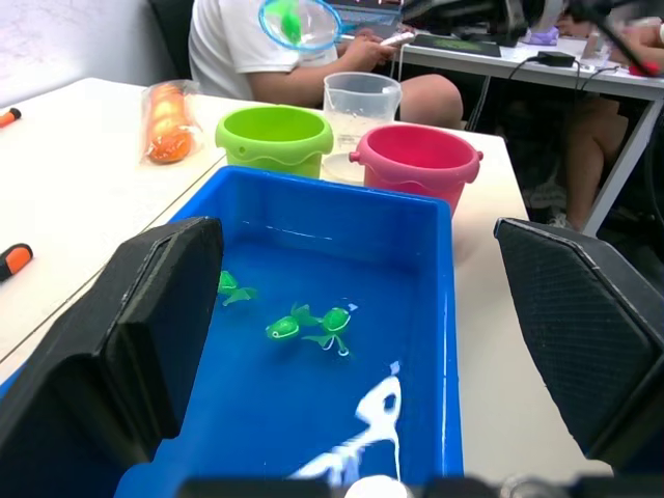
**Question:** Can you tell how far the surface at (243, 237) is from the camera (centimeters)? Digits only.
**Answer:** 35.8

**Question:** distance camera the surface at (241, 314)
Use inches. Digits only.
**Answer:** 11.3

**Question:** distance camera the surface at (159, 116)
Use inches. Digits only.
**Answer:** 21.5

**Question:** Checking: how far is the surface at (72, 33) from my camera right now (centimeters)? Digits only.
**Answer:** 71.4

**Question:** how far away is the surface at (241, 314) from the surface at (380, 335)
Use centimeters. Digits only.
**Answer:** 9.8

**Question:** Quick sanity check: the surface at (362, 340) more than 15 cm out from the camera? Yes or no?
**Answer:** yes

